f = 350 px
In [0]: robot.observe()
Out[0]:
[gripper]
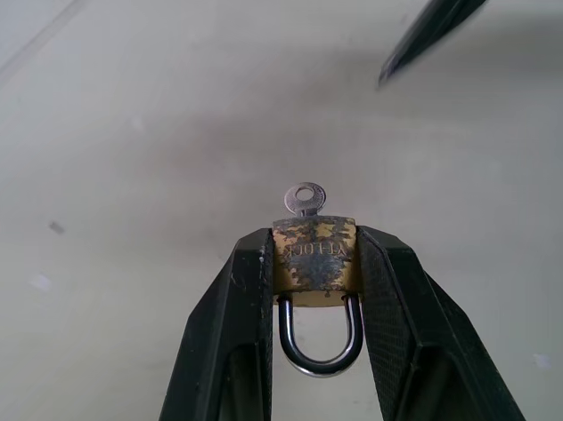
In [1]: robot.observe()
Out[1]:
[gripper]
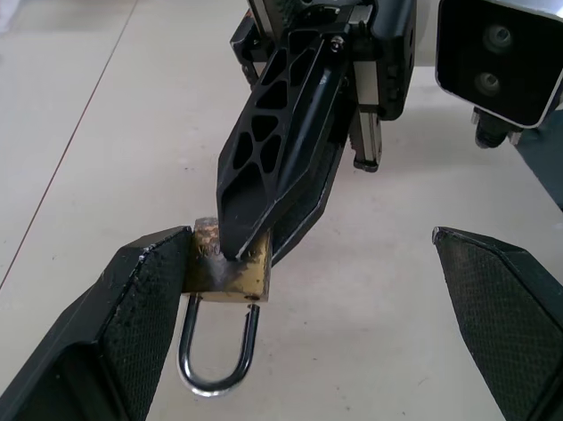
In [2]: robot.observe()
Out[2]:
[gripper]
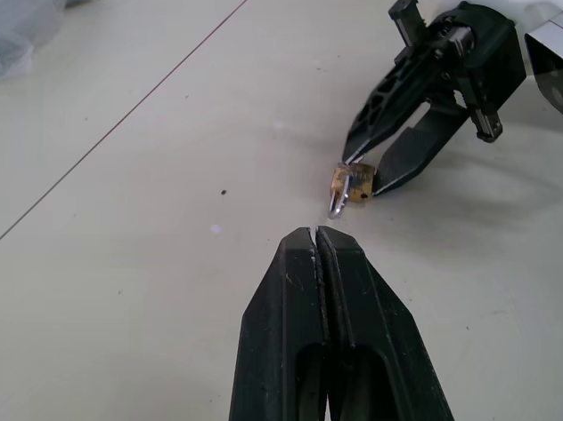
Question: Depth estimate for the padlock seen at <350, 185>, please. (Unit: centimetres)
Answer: 19.9

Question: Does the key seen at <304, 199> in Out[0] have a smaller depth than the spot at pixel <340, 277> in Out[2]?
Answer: No.

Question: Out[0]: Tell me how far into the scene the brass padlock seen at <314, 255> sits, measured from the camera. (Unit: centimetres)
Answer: 9.1

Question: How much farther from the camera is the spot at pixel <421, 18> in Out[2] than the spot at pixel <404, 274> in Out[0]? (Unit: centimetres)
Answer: 9.8

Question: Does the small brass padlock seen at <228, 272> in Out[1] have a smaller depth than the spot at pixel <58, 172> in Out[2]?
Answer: Yes.

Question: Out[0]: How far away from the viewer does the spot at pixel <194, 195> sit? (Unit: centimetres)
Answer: 15.0

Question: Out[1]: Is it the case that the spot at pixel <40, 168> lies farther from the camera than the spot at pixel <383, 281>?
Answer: Yes.

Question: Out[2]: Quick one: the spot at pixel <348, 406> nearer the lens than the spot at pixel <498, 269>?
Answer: Yes.

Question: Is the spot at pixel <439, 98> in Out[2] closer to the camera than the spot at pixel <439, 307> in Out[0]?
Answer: No.

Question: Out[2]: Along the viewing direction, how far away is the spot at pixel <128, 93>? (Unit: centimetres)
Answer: 25.5

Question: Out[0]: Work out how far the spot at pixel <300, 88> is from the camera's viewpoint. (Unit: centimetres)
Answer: 19.1

